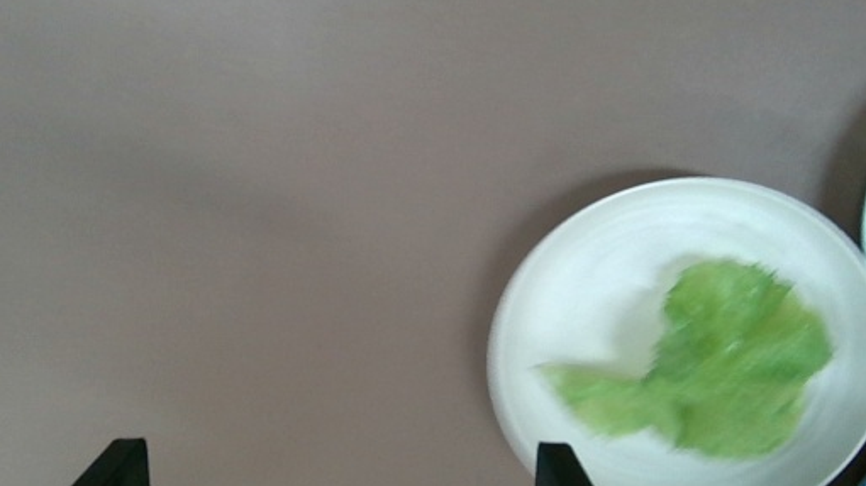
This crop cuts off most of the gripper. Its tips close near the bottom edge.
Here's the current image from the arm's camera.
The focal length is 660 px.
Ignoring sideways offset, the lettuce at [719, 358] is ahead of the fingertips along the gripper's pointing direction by 23.3 cm.
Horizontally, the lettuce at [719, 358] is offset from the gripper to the right.
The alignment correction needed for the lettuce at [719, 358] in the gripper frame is 21.6 cm to the right and 3.6 cm down.
